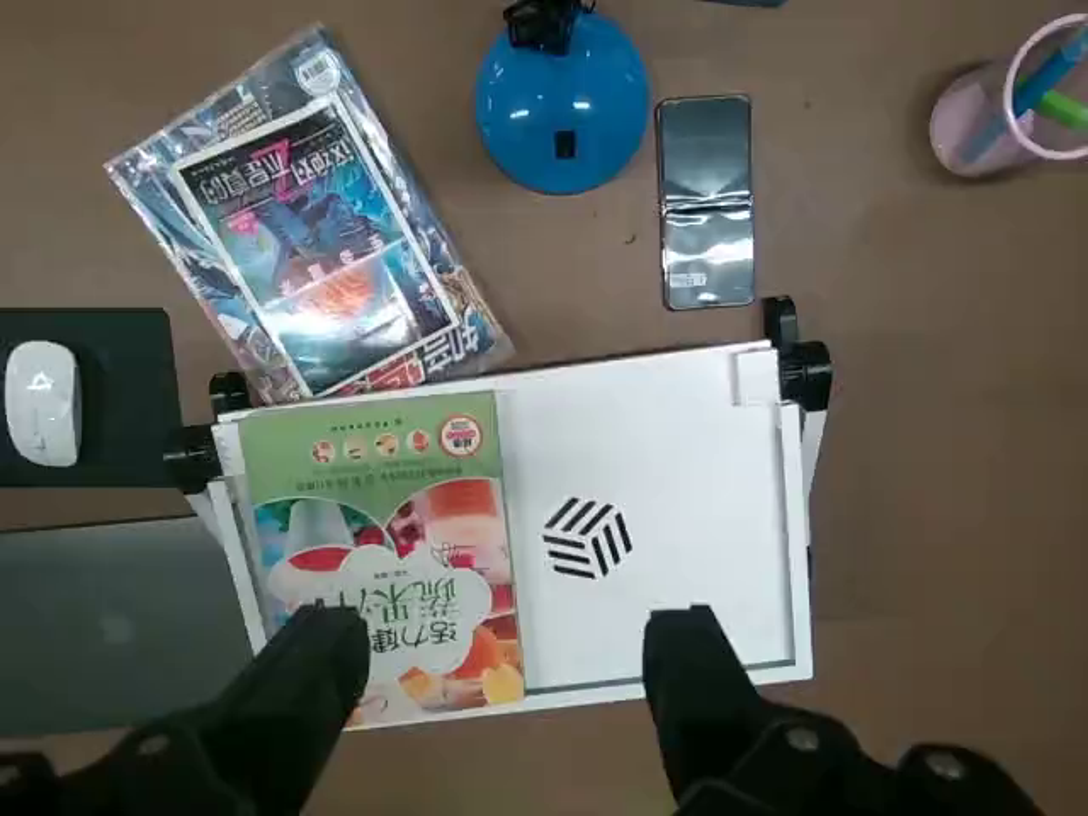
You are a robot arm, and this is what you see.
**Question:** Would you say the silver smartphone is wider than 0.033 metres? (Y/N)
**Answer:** Y

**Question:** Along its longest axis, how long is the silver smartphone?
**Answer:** 0.166 metres

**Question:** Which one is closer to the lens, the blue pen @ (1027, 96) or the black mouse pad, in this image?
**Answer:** the blue pen

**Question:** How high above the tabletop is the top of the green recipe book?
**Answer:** 0.132 metres

